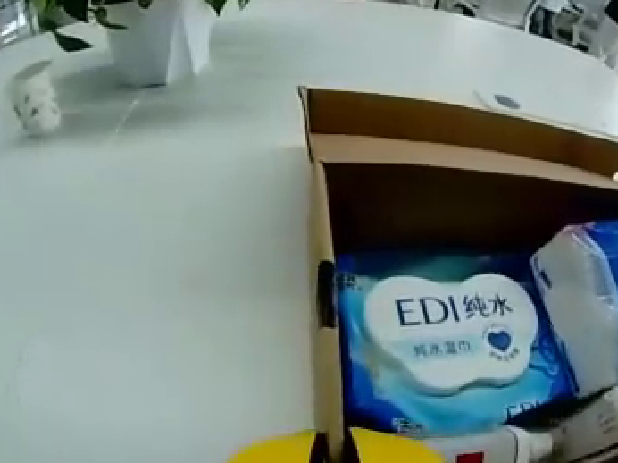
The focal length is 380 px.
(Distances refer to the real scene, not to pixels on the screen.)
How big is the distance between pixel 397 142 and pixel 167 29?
1.027ft

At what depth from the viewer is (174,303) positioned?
0.23m

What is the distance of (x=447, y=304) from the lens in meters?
0.20

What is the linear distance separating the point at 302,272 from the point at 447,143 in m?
0.19

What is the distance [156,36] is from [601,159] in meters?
0.52

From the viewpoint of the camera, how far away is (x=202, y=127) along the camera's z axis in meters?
0.38

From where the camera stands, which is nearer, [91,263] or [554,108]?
[91,263]

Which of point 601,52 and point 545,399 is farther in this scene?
point 601,52

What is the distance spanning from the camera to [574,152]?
0.33m

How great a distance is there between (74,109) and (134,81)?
0.10 m

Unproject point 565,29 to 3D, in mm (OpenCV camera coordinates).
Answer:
(2645, -2240, 2888)

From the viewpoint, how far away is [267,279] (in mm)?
247

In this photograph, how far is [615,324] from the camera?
0.487ft

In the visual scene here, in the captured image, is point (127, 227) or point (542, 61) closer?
point (127, 227)

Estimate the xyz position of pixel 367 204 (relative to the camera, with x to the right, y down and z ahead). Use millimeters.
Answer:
(31, -15, 202)

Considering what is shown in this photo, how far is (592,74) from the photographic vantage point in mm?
704

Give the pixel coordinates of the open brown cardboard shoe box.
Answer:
(349, 152)

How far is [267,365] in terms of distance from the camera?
0.675ft
